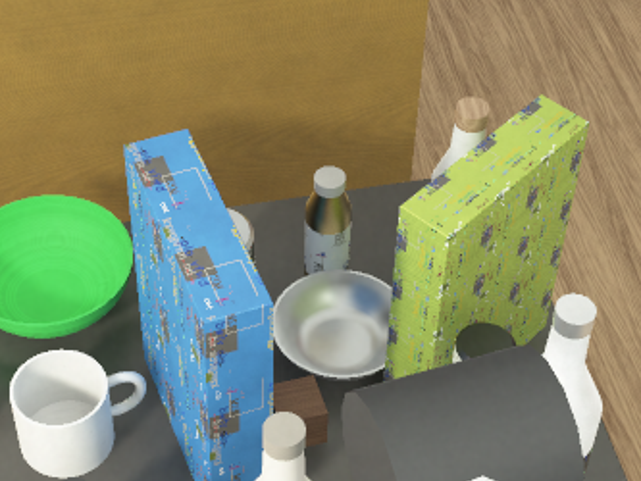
Operator: Please estimate how far the spot at (464, 331) lies from the spot at (308, 272). Use metres.
Robot: 0.24 m
Operator: Please estimate how far the spot at (251, 249) lies from the spot at (424, 131). Use metres.
Robot: 1.20 m
Operator: Please estimate how far the spot at (195, 229) lies from the spot at (514, 241). Use metres.
Robot: 0.30 m
Operator: Depth of the spot at (514, 241) from the viewer, in metres?
Robot: 1.32 m
